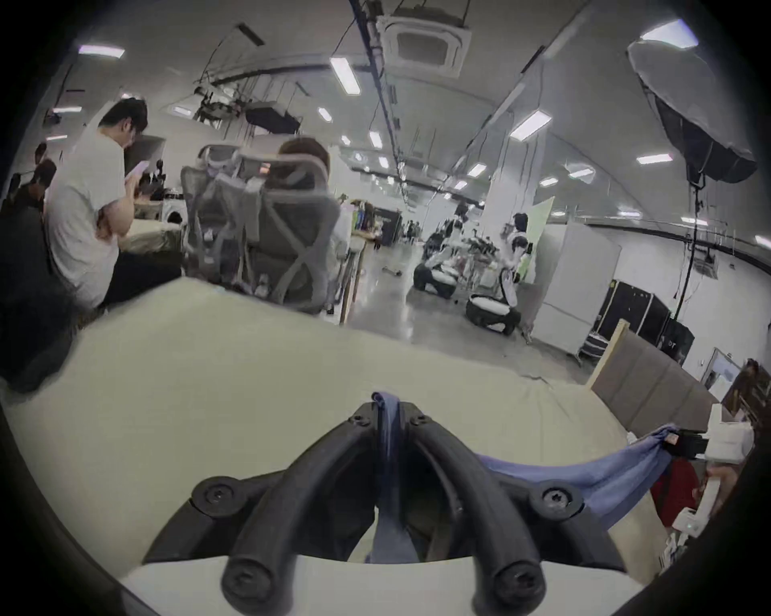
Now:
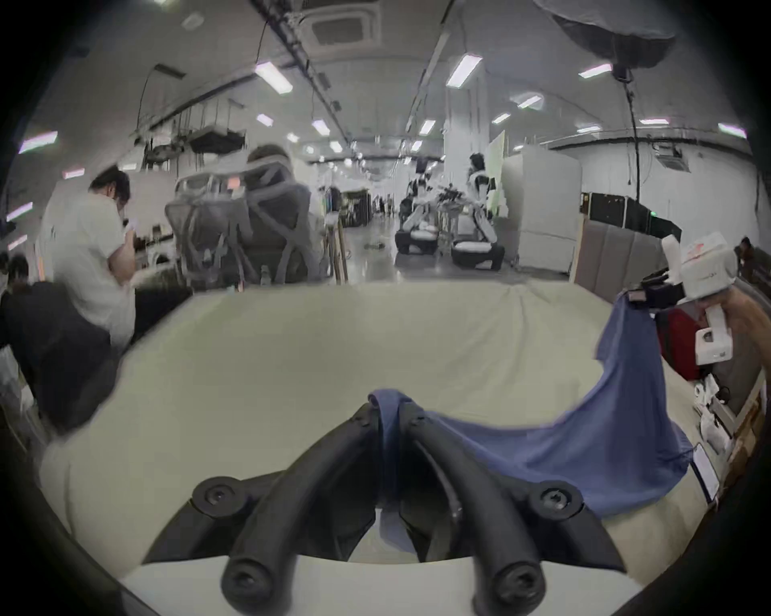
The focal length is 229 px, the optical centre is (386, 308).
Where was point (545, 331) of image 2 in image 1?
[559, 462]
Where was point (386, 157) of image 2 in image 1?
[428, 186]
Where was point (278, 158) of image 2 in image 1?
[314, 159]
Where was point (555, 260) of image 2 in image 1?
[567, 341]
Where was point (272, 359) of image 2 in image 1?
[229, 431]
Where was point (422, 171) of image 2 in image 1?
[461, 214]
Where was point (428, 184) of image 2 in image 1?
[463, 227]
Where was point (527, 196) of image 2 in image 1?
[558, 270]
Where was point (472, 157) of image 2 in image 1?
[517, 215]
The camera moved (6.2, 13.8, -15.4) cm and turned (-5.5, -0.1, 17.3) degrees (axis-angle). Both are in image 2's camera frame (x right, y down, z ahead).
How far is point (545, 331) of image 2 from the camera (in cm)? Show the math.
In image 1: (559, 462)
Lens distortion: too large to triangulate
Depth by eye ≈ 55.9 cm
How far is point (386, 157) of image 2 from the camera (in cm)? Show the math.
In image 1: (428, 186)
Lens distortion: too large to triangulate
Depth by eye ≈ 609.3 cm
